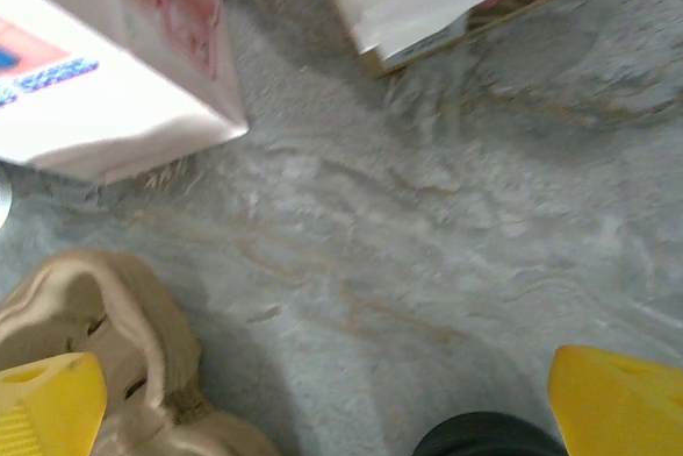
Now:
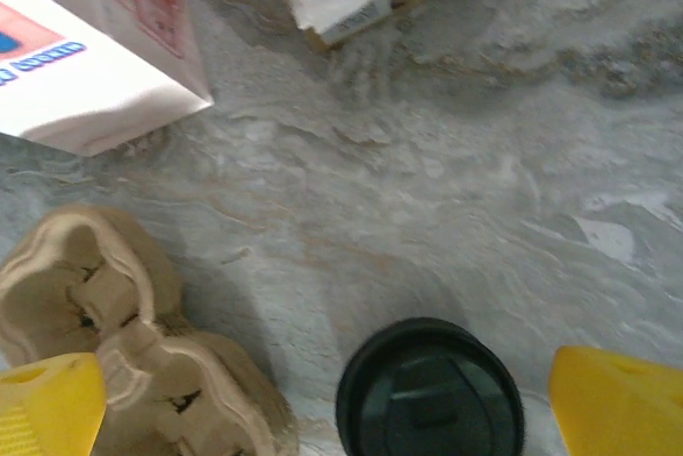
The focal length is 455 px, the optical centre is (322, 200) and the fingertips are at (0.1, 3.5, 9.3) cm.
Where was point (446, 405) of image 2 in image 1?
out of view
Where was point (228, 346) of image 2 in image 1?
[250, 439]
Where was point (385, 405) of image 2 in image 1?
out of view
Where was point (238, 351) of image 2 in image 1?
[264, 447]
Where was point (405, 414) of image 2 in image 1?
out of view
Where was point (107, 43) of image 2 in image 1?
[125, 61]
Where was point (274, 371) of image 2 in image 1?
out of view
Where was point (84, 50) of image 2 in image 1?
[97, 68]
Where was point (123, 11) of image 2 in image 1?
[149, 23]
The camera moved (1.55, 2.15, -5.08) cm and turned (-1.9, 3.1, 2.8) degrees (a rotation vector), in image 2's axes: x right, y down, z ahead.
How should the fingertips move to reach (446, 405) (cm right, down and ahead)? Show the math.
Same point in image 1: out of view, so can't triangulate
Depth ≈ 21.2 cm
Right of the camera = (x - centre x) * depth / focal length = (446 - 322) * 21.2 / 455 = 5.8 cm
Down from the camera = (y - centre y) * depth / focal length = (405 - 200) * 21.2 / 455 = 9.6 cm
From the fingertips = (right, down, depth) - fingertips = (5.8, 9.6, 21.2) - (0.1, 3.5, 9.3) = (5.7, 6.1, 11.9) cm
Is that point where the fingertips would close? no
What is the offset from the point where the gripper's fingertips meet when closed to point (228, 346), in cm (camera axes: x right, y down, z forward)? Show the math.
Same point in image 1: (250, 439)
Lens distortion: small
Without the rotation = (250, 439) rotated by (1.9, -3.1, -2.8) degrees = (237, 426)
Shift in y = 426 - 346 = 80 px
Pixels from centre = 426 - 200 = 226 px
Depth = (focal length * move down - pixels from centre * move ahead) / shift = (455 * 2.15 - 226 * (-5.08)) / 80 = (978.25 - (-1148.08)) / 80 = 2126.33 / 80 = 26.6 cm
Right of the camera = (x - centre x) * depth / focal length = (228 - 322) * 26.6 / 455 = -5.5 cm
Down from the camera = (y - centre y) * depth / focal length = (346 - 200) * 26.6 / 455 = 8.5 cm
From the fingertips = (right, down, depth) - fingertips = (-5.5, 8.5, 26.6) - (0.1, 3.5, 9.3) = (-5.6, 5.0, 17.3) cm
Is that point where the fingertips would close? no
